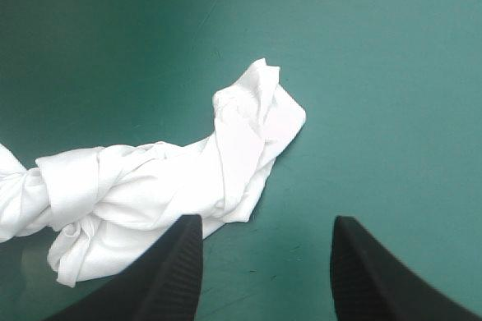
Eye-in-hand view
distance camera the cloth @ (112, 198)
It's 33.8 cm away.

Where's the cloth relative to the claw, left or right?
left

